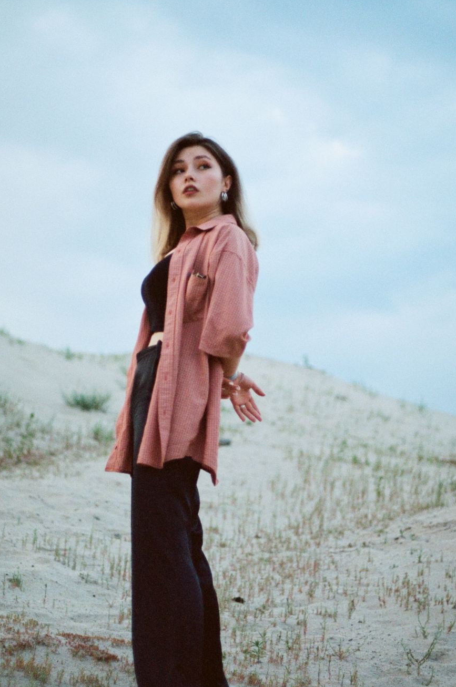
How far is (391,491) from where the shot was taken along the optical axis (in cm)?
1035

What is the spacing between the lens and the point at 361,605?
5.74 metres

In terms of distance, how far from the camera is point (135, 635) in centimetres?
308

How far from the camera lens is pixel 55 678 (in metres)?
3.63

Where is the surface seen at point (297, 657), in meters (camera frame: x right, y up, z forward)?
(0.41, -1.84, 4.44)

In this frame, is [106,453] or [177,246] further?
[106,453]

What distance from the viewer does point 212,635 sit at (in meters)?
3.37

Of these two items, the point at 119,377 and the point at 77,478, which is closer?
the point at 77,478

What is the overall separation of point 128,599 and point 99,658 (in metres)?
1.53

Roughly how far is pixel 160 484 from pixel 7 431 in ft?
29.1

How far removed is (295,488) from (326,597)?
14.5 feet

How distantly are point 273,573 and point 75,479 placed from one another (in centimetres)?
359

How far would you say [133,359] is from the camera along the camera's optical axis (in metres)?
3.43

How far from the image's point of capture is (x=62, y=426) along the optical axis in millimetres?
13045

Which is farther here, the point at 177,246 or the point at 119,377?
the point at 119,377

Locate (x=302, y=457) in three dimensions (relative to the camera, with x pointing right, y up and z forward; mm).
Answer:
(1281, -1975, 13184)

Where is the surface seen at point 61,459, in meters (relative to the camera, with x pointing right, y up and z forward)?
(-2.37, -1.65, 10.66)

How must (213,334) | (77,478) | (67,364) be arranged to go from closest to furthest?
1. (213,334)
2. (77,478)
3. (67,364)

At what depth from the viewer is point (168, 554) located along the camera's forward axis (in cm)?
305

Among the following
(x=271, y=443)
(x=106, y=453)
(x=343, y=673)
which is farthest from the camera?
(x=271, y=443)

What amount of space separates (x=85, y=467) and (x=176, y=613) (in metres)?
7.37

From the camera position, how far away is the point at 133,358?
3.40 metres

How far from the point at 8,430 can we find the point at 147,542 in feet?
29.0
